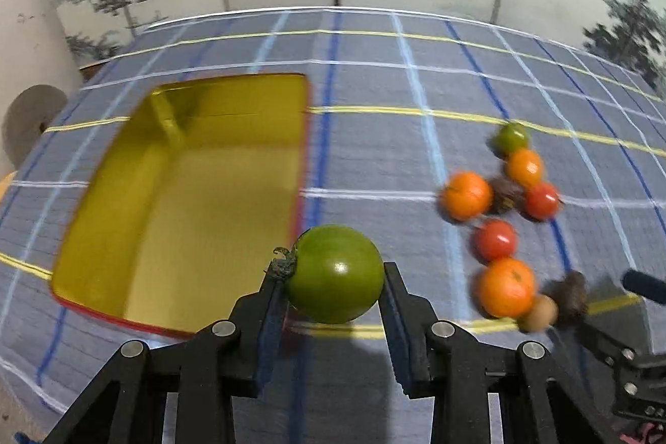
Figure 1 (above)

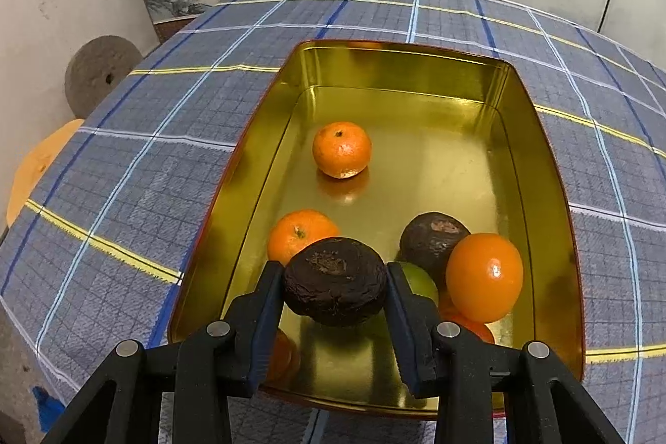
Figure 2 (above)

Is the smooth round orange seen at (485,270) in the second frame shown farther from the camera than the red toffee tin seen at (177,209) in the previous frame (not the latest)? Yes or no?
No
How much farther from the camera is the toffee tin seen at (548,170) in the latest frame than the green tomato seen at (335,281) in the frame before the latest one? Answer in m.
0.05
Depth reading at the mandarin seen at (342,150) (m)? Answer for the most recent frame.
0.19
